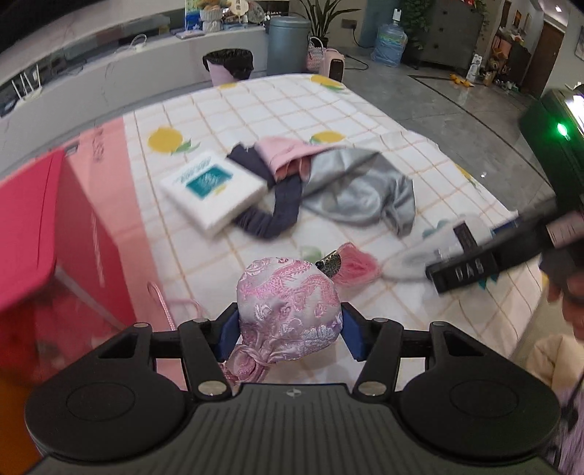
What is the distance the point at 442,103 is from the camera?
5.056 ft

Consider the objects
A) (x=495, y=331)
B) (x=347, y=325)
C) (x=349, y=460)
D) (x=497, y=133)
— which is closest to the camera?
(x=349, y=460)

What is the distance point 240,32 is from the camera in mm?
1186

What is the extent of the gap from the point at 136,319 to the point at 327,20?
80.16 inches

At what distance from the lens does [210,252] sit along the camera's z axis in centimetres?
22.6

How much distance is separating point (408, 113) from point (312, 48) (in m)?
0.728

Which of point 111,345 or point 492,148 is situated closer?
point 111,345

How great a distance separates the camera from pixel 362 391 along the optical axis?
59 millimetres

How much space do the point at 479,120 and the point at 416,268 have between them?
2046 millimetres

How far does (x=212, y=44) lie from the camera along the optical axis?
3.829 feet

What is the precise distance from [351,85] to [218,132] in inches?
56.99

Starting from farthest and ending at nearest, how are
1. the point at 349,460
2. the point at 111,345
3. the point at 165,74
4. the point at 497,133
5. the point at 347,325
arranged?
the point at 497,133
the point at 165,74
the point at 347,325
the point at 111,345
the point at 349,460

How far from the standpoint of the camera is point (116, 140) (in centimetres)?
30.6

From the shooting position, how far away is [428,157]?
34.0 cm

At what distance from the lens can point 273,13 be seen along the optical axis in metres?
1.310

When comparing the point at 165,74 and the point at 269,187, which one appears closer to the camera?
the point at 269,187

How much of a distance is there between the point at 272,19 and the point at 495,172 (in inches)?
57.61

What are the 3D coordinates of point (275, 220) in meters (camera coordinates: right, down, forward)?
(-0.015, -0.020, 0.231)

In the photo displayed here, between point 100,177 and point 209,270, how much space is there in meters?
0.202

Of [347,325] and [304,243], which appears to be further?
[304,243]

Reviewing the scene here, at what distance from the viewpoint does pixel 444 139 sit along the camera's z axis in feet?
3.916

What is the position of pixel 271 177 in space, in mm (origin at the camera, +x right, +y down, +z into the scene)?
(-21, -67, 265)

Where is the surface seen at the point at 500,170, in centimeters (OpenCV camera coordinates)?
(113.1, -40.0, 113.0)
